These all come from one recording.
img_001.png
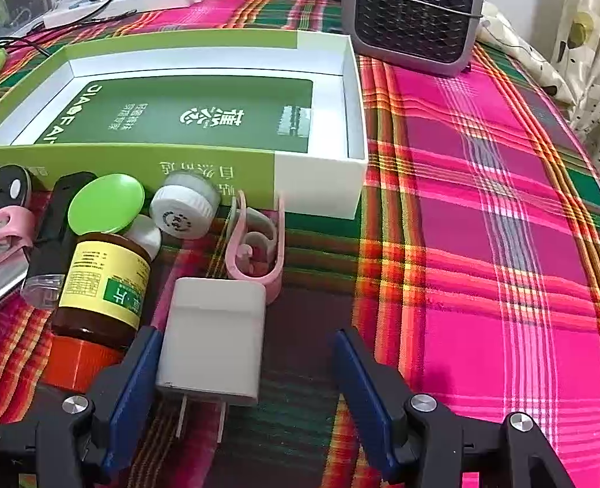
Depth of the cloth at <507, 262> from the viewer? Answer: 6.1 in
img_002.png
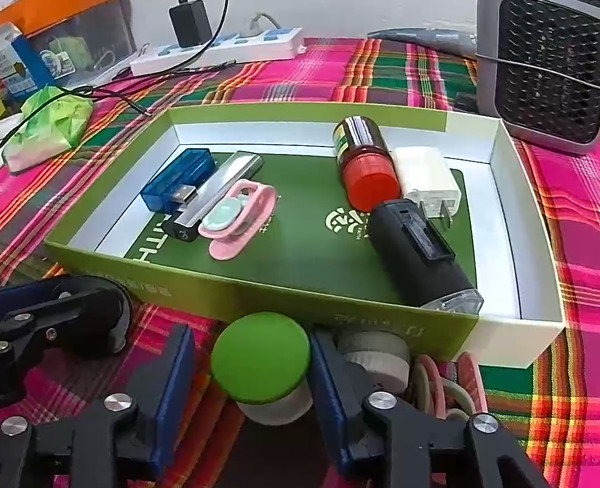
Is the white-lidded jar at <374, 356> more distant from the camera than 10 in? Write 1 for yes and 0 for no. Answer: 0
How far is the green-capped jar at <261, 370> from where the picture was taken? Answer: 4.1 in
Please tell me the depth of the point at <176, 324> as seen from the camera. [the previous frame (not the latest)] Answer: 4.2 in
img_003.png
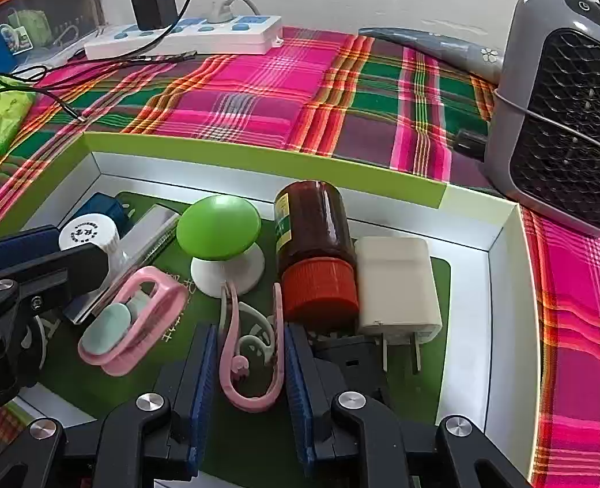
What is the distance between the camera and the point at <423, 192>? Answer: 6.0 in
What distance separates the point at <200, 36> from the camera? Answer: 12.6 in
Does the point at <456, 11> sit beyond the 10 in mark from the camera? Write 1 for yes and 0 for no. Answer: 1
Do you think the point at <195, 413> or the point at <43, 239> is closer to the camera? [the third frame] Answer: The point at <195, 413>
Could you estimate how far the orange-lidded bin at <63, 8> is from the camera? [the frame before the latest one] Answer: 15.9 in
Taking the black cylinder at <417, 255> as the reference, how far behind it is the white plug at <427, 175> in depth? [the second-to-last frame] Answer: 1.5 in
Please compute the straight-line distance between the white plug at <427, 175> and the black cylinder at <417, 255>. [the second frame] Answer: 2.3 in
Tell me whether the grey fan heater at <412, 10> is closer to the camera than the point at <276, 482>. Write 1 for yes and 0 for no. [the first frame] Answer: 0
